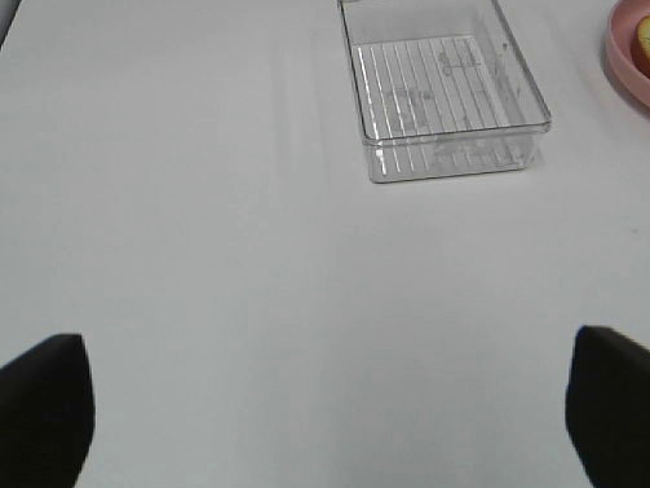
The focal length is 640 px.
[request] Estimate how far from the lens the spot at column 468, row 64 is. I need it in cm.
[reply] around 55.8 cm
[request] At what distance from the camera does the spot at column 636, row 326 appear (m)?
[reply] around 0.400 m
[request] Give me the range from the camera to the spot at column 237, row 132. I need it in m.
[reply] around 0.517 m
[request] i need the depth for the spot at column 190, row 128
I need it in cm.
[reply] around 52.2 cm
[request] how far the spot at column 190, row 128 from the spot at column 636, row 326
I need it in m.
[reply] around 0.357 m
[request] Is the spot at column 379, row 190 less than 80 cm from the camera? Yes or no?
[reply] yes
